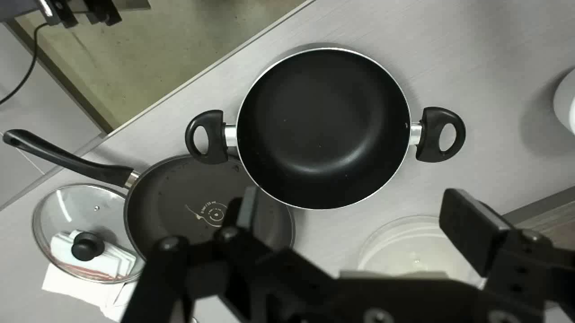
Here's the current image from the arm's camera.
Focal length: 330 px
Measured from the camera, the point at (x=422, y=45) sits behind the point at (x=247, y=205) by 362 millimeters.
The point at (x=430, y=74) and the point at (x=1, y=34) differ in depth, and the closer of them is the point at (x=430, y=74).
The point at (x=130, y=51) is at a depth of 1452 millimeters.
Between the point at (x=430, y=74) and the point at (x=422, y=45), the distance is 48 millimeters.
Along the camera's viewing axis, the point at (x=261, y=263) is 92 millimeters out.
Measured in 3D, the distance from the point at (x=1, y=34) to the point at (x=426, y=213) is 1622 millimeters.
